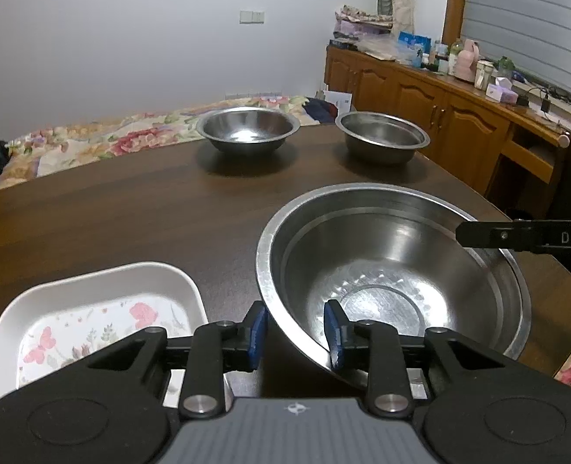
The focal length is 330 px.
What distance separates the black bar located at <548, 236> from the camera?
18 cm.

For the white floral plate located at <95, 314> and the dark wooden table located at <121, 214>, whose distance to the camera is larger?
The dark wooden table.

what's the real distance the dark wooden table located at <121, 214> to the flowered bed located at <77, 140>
111 cm.

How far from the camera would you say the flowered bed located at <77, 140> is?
109 cm.

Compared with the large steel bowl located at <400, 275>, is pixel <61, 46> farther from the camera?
Yes.

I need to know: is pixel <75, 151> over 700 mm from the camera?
Yes.

